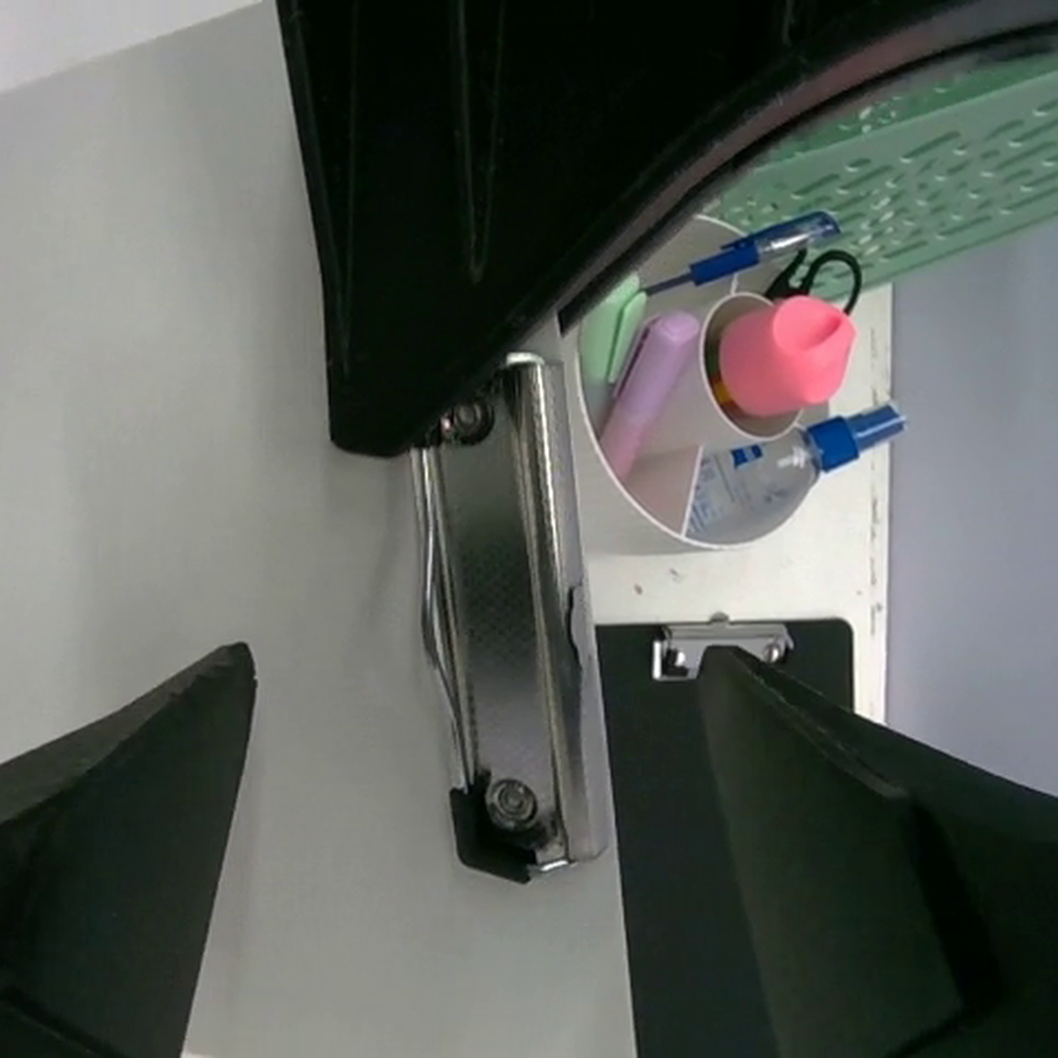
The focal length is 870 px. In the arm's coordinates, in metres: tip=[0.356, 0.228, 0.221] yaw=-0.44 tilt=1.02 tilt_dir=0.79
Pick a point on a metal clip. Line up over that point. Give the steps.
Metal clip: pixel (682, 644)
Where the gripper would land: (469, 670)
Offset right in the picture ~ 0.254 m
Offset up in the picture ~ -0.007 m (measured parallel to the ground, though from here the point appears above the landing spot)
Picture right, in the arm's axes = (cos(yaw), sin(yaw)) = (cos(-0.44), sin(-0.44)) = (0.905, -0.426)
Picture up, in the arm's axes = (-sin(yaw), cos(yaw)) = (0.426, 0.905)
Move = offset right * picture right + offset up * picture up = 0.254 * (0.905, -0.426) + (-0.007) * (0.426, 0.905) = (0.227, -0.115) m
Target = tip + move = (0.356, 0.228) + (0.227, -0.115) = (0.583, 0.113) m
Length of the move = sqrt(0.227**2 + (-0.115)**2) = 0.254 m
Lined up before moving (within 0.02 m)? 0.254 >= 0.02, so no
